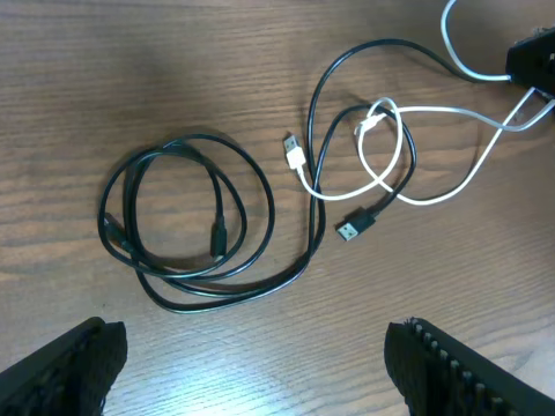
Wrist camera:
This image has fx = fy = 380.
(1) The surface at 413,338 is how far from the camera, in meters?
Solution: Roughly 0.084 meters
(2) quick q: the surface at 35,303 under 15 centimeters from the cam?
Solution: No
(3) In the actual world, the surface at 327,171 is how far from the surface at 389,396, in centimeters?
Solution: Roughly 19.4 centimeters
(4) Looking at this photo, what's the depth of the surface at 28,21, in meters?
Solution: Roughly 0.277 meters
